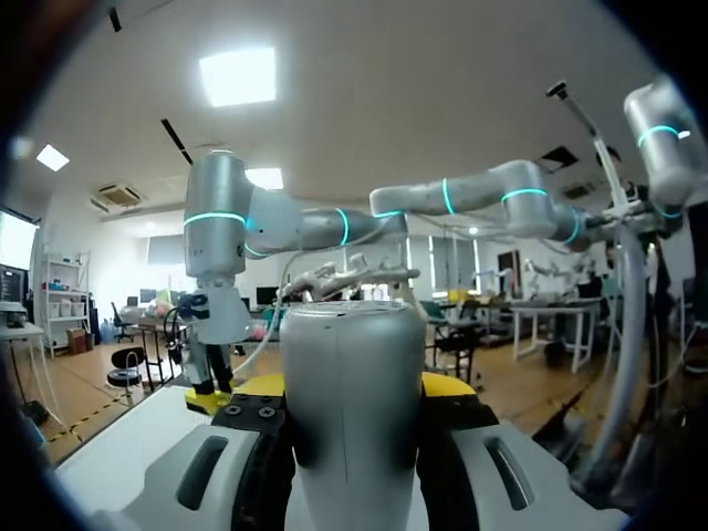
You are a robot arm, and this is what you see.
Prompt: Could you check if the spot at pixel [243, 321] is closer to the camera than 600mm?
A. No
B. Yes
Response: B

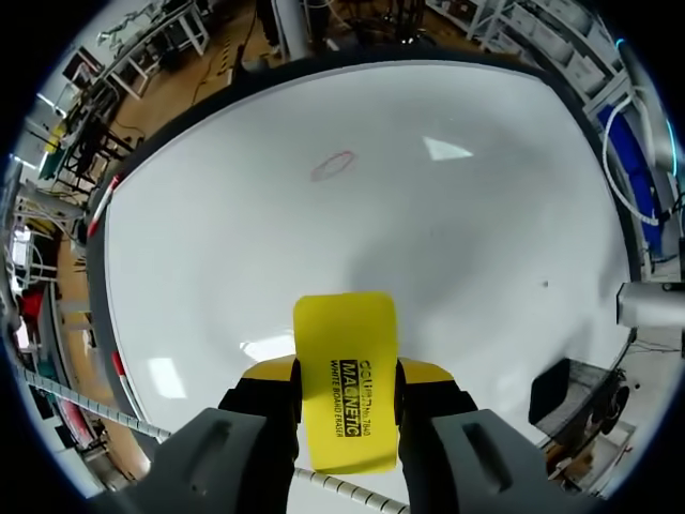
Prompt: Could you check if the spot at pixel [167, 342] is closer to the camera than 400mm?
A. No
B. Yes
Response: B

